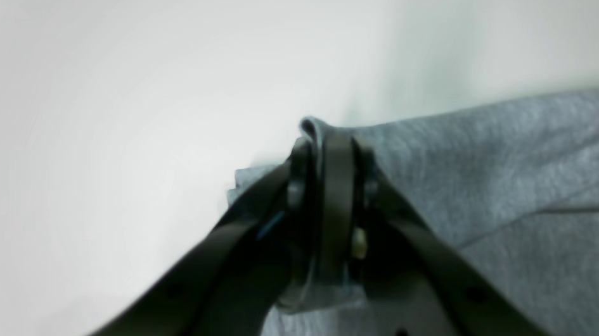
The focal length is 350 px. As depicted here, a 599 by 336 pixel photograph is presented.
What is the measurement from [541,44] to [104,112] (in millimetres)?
302

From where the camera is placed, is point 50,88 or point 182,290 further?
point 50,88

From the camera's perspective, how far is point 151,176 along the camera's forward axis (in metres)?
0.213

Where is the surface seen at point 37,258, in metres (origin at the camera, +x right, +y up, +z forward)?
(-0.144, -0.050, 0.201)

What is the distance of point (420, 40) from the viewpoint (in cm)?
23.8

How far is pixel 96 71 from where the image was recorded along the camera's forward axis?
0.228 meters

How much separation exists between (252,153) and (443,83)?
0.452 feet

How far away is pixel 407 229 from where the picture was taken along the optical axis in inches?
3.13

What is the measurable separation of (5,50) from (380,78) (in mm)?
237

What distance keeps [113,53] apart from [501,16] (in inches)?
10.65

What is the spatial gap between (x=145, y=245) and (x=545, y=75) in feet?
0.948

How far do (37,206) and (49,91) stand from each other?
0.232 feet

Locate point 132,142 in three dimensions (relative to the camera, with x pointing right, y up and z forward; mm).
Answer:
(-99, 15, 218)

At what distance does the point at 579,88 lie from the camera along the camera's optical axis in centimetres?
23.2

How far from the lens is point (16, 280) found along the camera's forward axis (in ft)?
0.652

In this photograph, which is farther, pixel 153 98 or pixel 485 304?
pixel 153 98

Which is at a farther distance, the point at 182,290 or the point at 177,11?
the point at 177,11

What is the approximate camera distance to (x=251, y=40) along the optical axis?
0.235m

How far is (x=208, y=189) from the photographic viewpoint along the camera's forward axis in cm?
21.2

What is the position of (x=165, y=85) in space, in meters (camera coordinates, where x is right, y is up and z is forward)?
(-0.083, 0.051, 0.227)

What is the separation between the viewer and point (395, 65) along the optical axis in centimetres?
23.3
